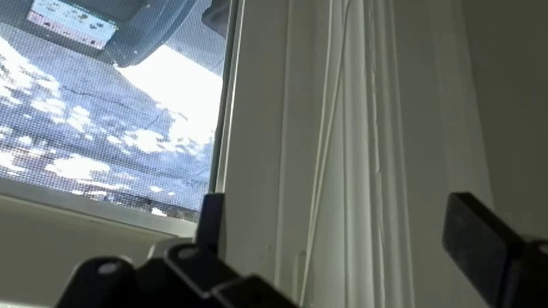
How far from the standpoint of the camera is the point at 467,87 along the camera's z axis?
13.22 inches

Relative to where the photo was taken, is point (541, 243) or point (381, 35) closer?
point (541, 243)

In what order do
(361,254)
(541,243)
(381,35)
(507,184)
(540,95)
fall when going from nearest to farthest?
(541,243)
(361,254)
(381,35)
(507,184)
(540,95)

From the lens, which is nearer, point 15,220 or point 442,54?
point 15,220

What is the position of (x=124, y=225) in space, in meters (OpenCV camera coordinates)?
(-0.072, 0.034, 0.220)

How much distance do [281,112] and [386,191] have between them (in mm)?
83

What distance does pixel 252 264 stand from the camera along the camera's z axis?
25.4 cm

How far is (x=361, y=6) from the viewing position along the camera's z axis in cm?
31.4

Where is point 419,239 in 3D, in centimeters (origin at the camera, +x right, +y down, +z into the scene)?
(7.9, 4.7, 25.7)

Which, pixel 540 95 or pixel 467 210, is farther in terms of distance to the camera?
pixel 540 95

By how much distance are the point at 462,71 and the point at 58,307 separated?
316mm

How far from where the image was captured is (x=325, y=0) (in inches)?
13.23

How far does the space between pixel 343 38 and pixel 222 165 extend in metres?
0.120

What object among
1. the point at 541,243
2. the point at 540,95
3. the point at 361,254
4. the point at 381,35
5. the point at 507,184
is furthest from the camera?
the point at 540,95

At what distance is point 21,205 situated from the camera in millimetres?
195

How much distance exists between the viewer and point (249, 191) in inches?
10.51

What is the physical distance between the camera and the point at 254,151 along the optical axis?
277 mm

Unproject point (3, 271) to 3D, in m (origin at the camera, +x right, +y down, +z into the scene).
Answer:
(-0.107, 0.047, 0.179)

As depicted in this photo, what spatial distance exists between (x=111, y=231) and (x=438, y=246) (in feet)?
0.576

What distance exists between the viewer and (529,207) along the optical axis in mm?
399

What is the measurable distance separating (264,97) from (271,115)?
0.013 m

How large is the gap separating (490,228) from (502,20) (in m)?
0.423

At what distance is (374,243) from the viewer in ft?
0.820
